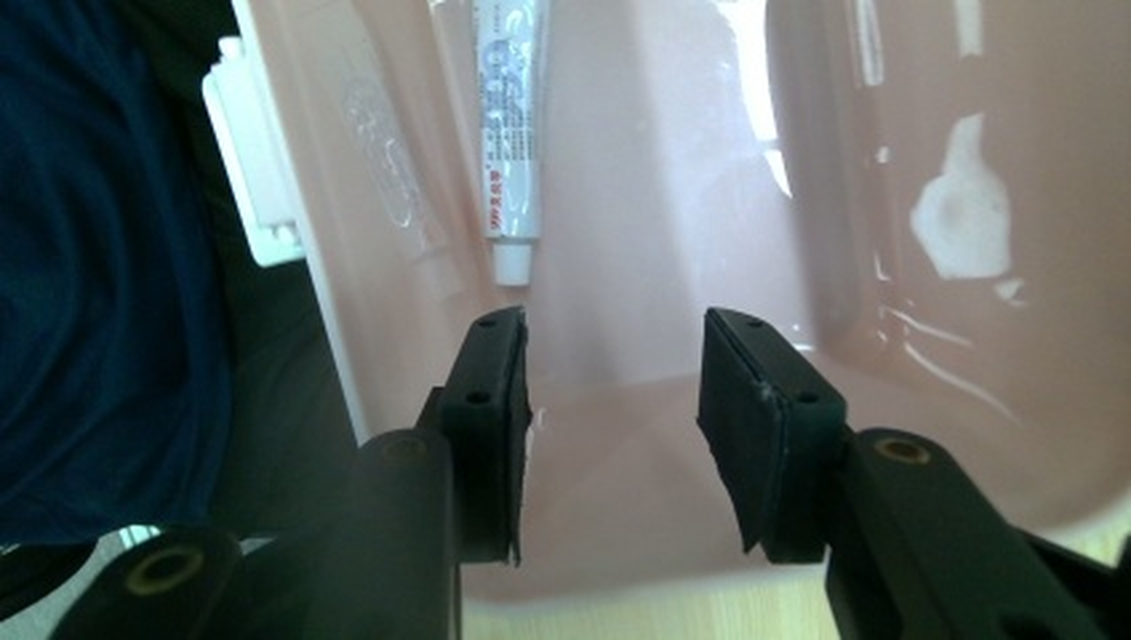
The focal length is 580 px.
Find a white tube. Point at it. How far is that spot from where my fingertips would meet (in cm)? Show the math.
Where the fingertips would meet: pixel (610, 353), depth ≈ 11.2 cm
White tube: pixel (513, 78), depth ≈ 21.5 cm
Ahead = object depth - fingertip depth = 21.5 - 11.2 = 10.3 cm
Right of the fingertips ≈ -2.8 cm
Down from the fingertips ≈ -9.6 cm
Total distance = sqrt(ahead^2 + right^2 + down^2) = sqrt(10.3^2 + (-2.8)^2 + (-9.6)^2) = 14.4 cm
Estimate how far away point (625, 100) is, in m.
0.23
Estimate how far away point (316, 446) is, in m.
0.32
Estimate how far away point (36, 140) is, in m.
0.27
